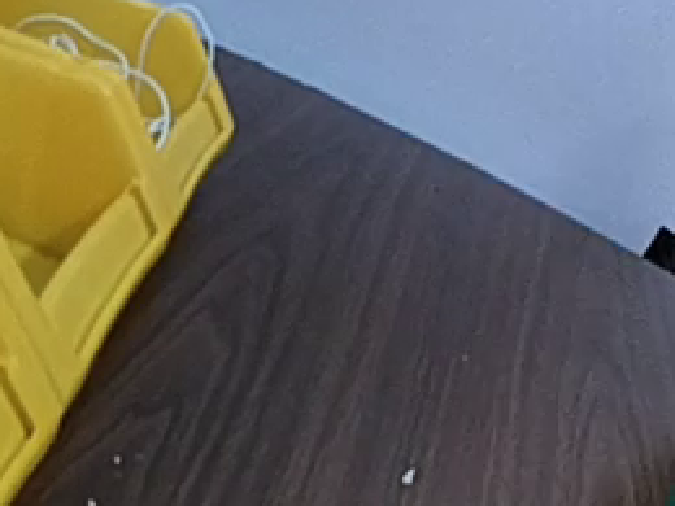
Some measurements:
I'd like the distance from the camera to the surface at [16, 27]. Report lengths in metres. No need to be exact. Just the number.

0.41

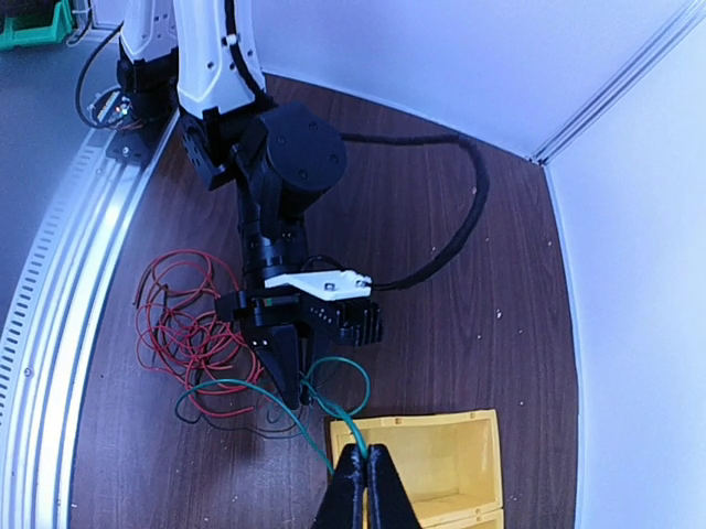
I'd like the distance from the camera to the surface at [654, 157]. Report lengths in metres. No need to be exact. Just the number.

0.48

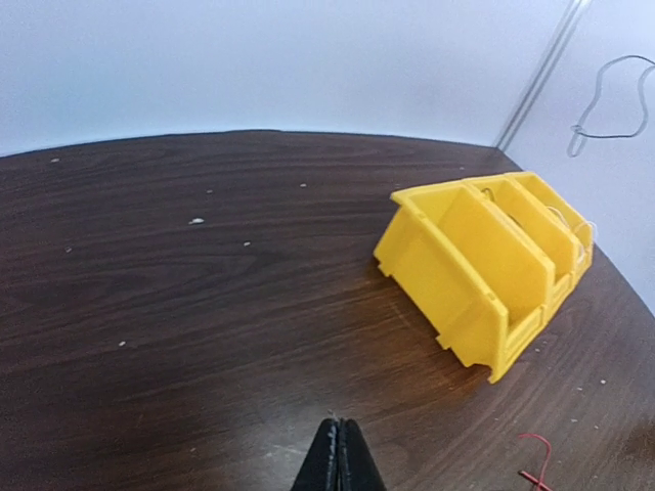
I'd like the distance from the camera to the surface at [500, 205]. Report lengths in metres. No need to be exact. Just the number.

0.44

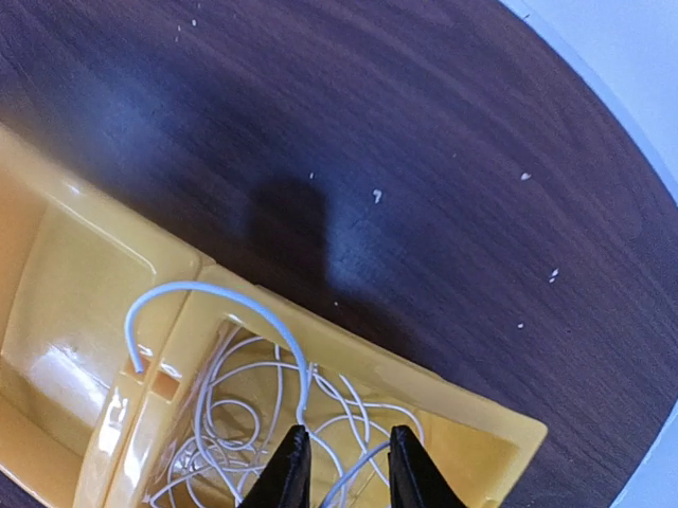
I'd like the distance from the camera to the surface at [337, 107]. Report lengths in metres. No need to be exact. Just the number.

0.17

